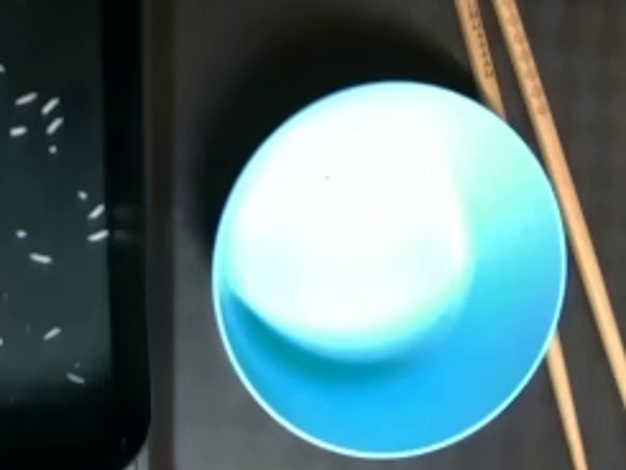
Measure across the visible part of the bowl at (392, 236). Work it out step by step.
Physical size ≈ 12.0 cm
Opposite edges: (388, 83), (388, 455)
Apparent size = 455 − 83 = 372 px
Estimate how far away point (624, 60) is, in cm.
32.9
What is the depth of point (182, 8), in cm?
28.8
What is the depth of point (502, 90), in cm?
31.6
